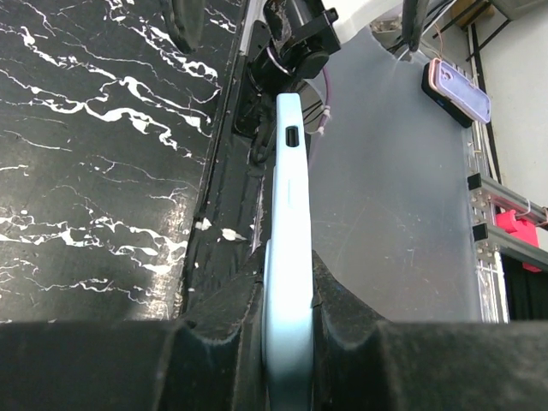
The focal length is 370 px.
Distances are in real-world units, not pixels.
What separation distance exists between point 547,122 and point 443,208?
2169 millimetres

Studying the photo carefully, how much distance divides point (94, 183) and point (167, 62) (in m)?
0.180

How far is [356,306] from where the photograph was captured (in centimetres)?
8.5

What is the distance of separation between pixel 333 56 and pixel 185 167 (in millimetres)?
354

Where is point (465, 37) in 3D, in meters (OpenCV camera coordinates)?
(1.621, -1.425, 3.038)

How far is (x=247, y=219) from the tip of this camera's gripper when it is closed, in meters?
0.293

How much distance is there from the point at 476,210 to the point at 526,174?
1.954 meters

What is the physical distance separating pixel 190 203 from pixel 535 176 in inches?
97.15

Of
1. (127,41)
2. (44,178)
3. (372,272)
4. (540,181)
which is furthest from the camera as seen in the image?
(540,181)

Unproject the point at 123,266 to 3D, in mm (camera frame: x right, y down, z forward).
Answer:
(-141, 58, 355)

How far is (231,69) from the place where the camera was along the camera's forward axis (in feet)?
1.634

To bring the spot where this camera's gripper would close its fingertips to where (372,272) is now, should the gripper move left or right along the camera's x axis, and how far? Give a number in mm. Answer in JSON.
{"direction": "right", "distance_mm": 133}

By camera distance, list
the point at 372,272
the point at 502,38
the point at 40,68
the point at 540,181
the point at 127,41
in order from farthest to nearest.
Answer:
the point at 502,38 > the point at 540,181 > the point at 372,272 > the point at 127,41 > the point at 40,68

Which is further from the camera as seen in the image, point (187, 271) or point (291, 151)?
point (187, 271)

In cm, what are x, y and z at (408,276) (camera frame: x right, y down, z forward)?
(20.4, 10.7, 55.1)

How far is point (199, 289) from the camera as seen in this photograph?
385 millimetres

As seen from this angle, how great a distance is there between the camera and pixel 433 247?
603 millimetres

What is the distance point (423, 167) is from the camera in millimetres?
659

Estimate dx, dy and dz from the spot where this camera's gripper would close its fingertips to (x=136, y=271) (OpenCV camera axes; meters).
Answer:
(-0.136, 0.043, 0.210)

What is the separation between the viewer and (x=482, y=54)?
2783 mm

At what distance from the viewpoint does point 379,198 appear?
0.571 metres

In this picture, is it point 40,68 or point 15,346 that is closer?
point 15,346

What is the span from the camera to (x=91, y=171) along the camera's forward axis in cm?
36.8

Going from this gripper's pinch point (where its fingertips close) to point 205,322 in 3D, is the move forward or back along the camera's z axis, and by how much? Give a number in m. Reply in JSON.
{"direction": "back", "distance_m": 0.075}

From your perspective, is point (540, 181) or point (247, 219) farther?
point (540, 181)

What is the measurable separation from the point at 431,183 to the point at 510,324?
683 mm

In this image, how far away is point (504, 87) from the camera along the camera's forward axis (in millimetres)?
2538
